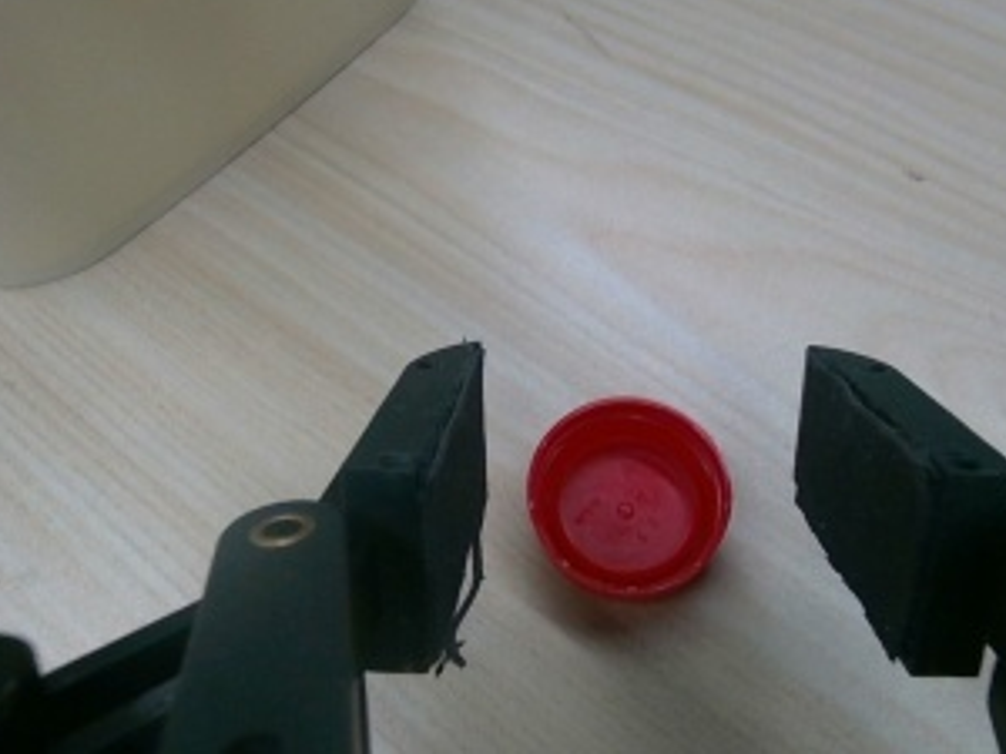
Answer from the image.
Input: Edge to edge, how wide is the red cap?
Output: around 3.2 centimeters
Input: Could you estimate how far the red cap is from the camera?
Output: around 12.7 centimeters
